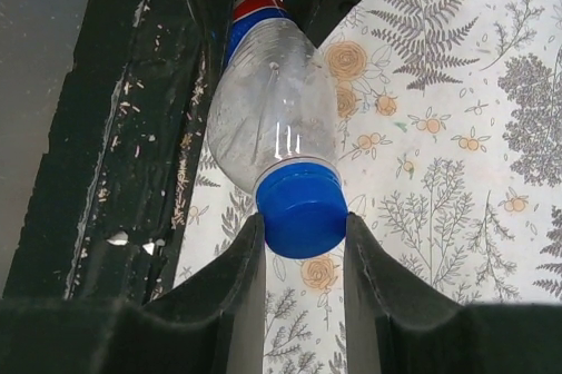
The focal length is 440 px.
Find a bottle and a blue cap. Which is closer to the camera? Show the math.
Bottle: pixel (274, 104), depth: about 16.2 cm
Blue cap: pixel (302, 204), depth: about 13.9 cm
Compare the depths: 13.9 < 16.2
Answer: blue cap
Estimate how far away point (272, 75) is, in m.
0.168
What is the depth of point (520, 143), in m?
0.368
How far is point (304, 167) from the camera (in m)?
0.150
